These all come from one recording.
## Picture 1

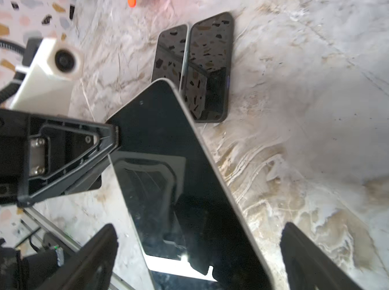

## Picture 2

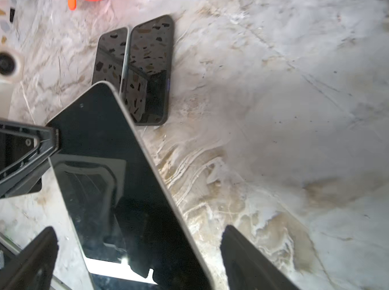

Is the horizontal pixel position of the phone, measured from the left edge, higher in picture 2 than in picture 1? no
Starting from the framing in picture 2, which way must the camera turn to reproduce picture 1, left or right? left
